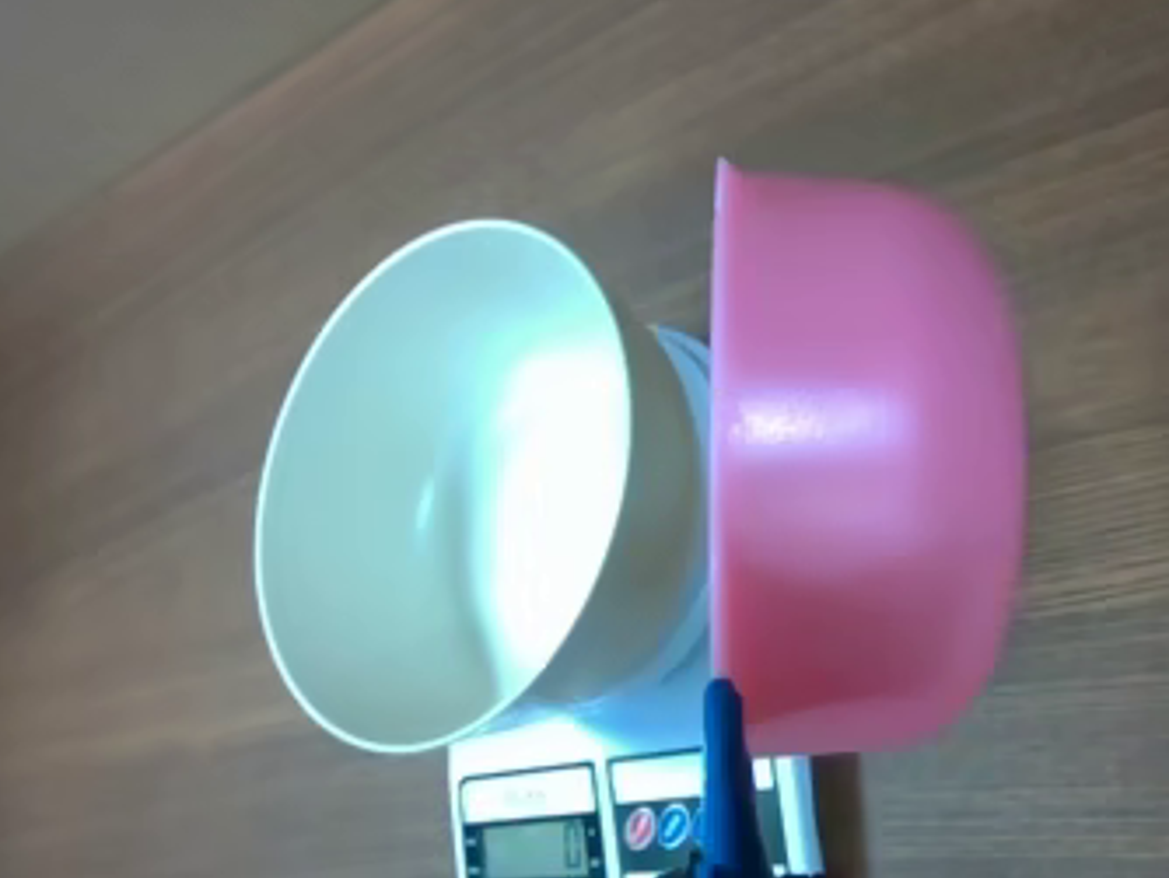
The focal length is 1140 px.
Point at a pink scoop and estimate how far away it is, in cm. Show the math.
Location: (866, 466)
Edges: (712, 459), (1023, 459)
Span in the image = 1023 - 712 = 311 px
Real span ≈ 3.2 cm
Depth = focal length * real span / span in the image = 1140 * 3.2 / 311 = 11.7 cm
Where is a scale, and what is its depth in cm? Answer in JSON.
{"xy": [572, 781], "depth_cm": 39.7}
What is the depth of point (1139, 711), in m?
0.319
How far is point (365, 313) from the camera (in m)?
0.389
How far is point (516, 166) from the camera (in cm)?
51.7
